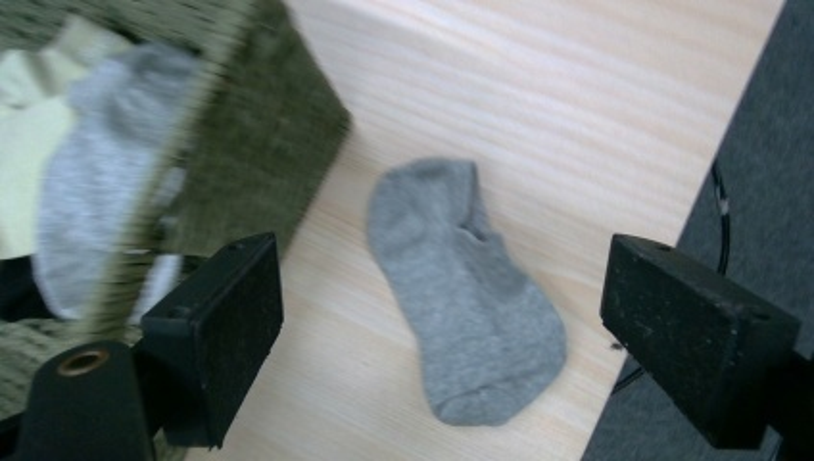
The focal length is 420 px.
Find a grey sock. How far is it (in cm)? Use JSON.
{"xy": [482, 315], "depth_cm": 22.2}
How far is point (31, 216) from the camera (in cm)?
21.4
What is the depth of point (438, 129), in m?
0.234
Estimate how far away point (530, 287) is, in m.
0.219
